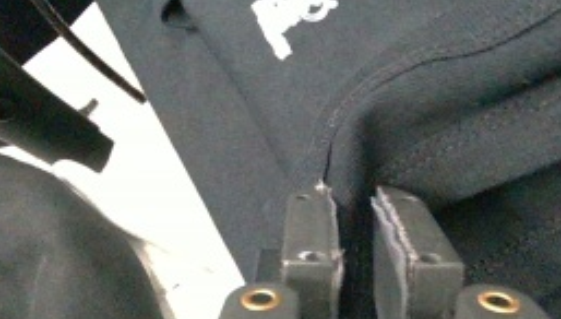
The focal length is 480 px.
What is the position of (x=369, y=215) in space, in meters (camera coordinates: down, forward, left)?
(0.012, 0.097, -0.019)

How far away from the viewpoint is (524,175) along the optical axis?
87 mm

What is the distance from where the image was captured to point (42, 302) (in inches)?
8.62

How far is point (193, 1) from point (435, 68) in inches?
4.83

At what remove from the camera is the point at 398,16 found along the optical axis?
105 mm

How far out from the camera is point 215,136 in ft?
0.574

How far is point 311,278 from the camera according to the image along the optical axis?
0.073 m

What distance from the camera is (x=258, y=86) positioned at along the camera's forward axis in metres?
0.145

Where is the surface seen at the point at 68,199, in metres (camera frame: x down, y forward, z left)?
(0.023, 0.272, 0.119)

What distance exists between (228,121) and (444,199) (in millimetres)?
99

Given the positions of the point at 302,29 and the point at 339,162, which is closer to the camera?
the point at 339,162

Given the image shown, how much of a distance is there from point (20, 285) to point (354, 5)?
8.44 inches

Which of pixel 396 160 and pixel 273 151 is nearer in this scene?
pixel 396 160

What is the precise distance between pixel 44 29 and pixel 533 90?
129.3cm

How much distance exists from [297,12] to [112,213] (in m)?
0.201

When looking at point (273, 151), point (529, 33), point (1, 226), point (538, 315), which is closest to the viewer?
point (538, 315)

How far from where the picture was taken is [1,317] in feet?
0.791

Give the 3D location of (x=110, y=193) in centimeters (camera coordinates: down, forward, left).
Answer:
(2.1, 29.8, 10.5)

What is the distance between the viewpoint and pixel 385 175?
9.6 cm

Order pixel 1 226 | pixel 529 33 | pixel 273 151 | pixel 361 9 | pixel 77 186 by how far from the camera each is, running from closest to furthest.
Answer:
pixel 529 33 → pixel 361 9 → pixel 273 151 → pixel 1 226 → pixel 77 186

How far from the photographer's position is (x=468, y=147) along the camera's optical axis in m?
0.086

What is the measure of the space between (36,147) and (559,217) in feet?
1.546

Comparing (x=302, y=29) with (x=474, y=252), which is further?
(x=302, y=29)
